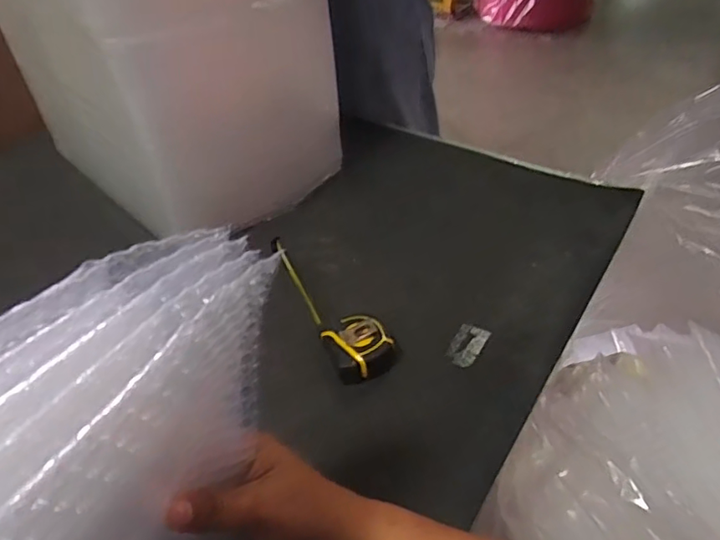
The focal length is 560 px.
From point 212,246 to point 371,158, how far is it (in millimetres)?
535

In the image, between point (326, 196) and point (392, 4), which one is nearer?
point (326, 196)

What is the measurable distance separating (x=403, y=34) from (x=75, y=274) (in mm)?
707

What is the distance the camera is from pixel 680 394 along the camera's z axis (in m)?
0.59

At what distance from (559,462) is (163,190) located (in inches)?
17.76

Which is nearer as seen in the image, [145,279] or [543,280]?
[145,279]

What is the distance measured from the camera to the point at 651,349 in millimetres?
627

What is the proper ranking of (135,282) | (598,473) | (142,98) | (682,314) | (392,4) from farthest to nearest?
(682,314)
(392,4)
(142,98)
(598,473)
(135,282)

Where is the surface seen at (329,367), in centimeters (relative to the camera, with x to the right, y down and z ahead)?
(-2.6, 8.5, 49.2)

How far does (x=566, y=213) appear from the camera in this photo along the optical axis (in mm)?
588

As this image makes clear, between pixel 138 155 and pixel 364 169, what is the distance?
0.30m

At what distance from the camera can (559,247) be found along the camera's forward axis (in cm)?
57.4

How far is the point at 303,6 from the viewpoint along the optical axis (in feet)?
1.98

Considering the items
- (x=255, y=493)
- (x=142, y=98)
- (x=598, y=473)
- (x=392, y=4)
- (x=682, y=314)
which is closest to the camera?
(x=255, y=493)

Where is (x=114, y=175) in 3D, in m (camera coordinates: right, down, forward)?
(-0.276, -0.106, 0.643)

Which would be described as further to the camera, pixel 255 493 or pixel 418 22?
pixel 418 22

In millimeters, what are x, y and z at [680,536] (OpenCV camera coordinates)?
(251, 208, 431)

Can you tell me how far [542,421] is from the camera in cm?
45.2

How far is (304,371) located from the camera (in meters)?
0.50

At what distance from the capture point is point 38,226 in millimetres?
614

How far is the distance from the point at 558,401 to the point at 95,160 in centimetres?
56.6

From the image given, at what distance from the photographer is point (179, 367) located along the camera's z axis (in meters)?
0.21

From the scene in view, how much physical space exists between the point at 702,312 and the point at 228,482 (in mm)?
1207
